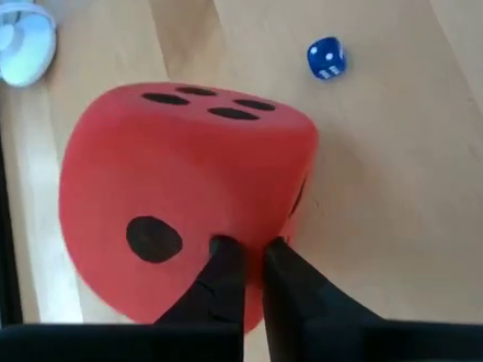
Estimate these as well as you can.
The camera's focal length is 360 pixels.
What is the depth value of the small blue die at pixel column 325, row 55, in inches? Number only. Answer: 6.5
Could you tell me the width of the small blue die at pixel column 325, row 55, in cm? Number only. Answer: 1.6
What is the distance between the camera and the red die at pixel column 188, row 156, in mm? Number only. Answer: 102
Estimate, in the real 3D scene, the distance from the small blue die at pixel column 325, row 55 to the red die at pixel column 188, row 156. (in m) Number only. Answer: 0.103
